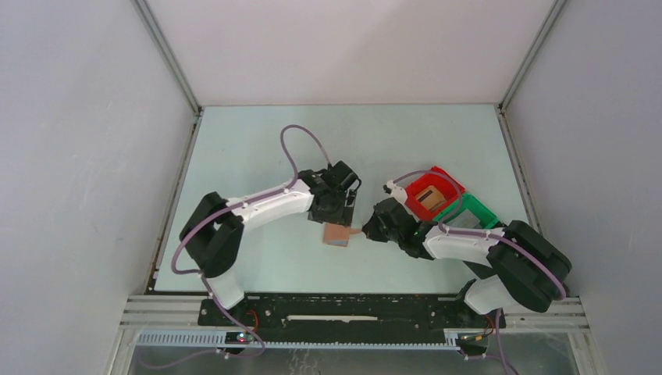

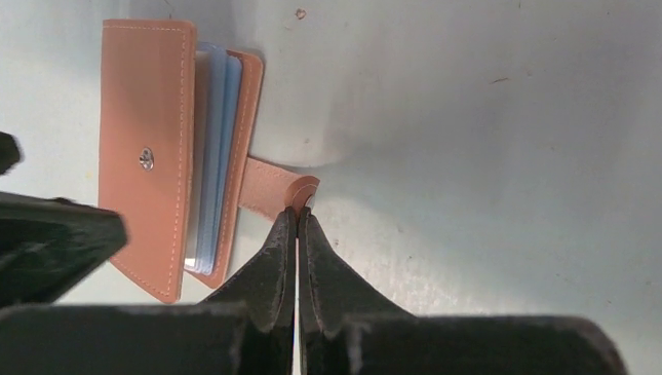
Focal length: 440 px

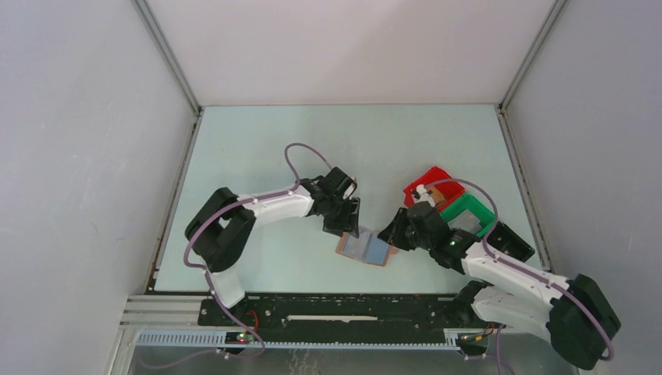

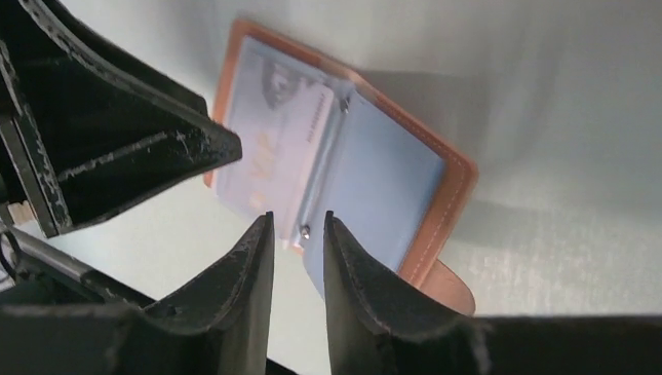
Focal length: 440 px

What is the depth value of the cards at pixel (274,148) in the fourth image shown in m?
The cards at pixel (274,148) in the fourth image shown lies at roughly 0.237 meters from the camera.
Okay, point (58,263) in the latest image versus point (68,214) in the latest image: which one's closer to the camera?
In the depth comparison of point (58,263) in the latest image and point (68,214) in the latest image, the closer one is point (68,214) in the latest image.
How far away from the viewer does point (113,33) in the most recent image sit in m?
From the lens, point (113,33) in the most recent image is about 0.299 meters away.
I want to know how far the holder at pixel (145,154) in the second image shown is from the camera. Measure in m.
In camera coordinates, the holder at pixel (145,154) in the second image shown has a depth of 0.170 meters.
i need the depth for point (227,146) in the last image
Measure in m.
The camera's distance to point (227,146) in the last image comes out to 0.202 meters.
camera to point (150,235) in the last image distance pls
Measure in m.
The camera's distance to point (150,235) in the last image comes out to 0.334 meters.
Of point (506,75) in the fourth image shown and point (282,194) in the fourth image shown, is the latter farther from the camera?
yes
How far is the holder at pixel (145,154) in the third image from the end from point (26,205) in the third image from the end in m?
A straight line from the holder at pixel (145,154) in the third image from the end to point (26,205) in the third image from the end would be 0.065 meters long.
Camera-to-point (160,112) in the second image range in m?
The photo places point (160,112) in the second image at a depth of 0.161 meters.
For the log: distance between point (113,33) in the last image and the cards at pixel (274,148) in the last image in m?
The direct distance between point (113,33) in the last image and the cards at pixel (274,148) in the last image works out to 0.164 meters.
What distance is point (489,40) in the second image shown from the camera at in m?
In camera coordinates, point (489,40) in the second image shown has a depth of 0.137 meters.
